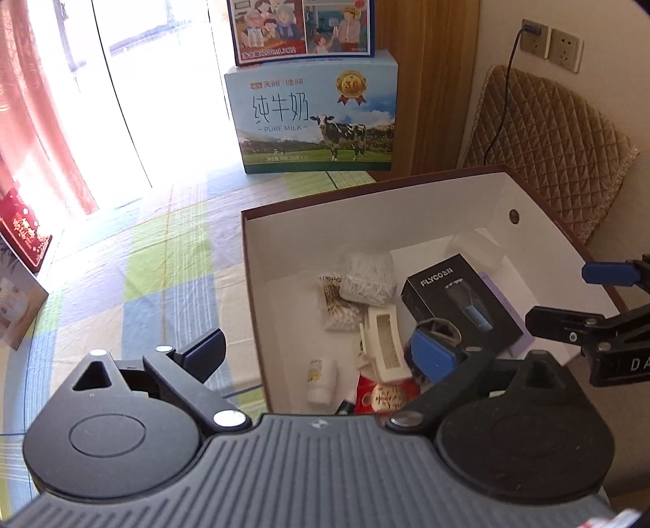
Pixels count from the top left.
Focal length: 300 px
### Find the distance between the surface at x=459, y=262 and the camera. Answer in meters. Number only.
0.330

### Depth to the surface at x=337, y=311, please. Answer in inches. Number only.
12.8

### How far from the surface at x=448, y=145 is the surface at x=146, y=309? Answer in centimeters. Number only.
88.9

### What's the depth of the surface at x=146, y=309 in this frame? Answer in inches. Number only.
14.5

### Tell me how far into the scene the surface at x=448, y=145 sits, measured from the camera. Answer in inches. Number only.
32.5

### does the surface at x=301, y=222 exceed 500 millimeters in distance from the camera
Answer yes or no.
No

